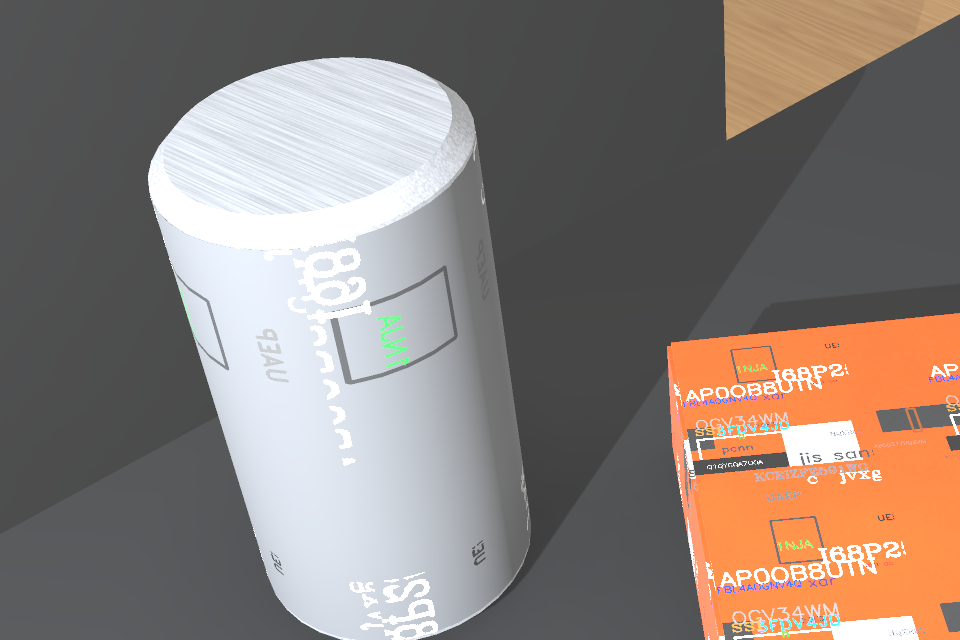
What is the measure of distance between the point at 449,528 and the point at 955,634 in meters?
0.107

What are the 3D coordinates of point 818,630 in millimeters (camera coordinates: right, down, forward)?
(67, 61, 295)

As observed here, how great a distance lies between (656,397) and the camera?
0.405 metres

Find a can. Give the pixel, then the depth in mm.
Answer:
[352, 339], 288 mm

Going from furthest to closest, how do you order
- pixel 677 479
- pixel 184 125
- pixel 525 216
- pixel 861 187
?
1. pixel 525 216
2. pixel 861 187
3. pixel 677 479
4. pixel 184 125

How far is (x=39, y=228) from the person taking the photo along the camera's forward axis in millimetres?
736

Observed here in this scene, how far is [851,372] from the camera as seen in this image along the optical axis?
1.153ft

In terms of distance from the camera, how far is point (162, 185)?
290 millimetres

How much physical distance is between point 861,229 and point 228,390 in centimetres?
22.4

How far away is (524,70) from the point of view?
0.881 meters

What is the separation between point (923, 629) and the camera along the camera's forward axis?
292 millimetres

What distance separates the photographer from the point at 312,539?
0.326 meters

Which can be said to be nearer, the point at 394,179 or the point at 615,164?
the point at 394,179

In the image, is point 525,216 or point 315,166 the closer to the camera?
point 315,166

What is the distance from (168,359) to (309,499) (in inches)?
20.53

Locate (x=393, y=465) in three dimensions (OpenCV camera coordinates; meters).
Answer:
(-0.018, 0.030, 0.310)

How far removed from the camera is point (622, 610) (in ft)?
1.145

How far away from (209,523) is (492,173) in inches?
21.29
